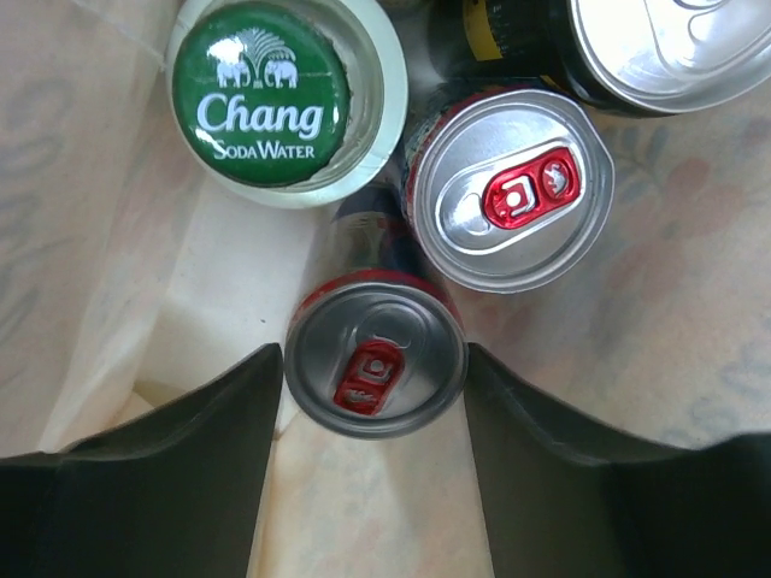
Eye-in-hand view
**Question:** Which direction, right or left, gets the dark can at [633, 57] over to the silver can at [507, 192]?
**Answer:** Left

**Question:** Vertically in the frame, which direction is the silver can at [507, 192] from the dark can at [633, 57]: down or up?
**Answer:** Down

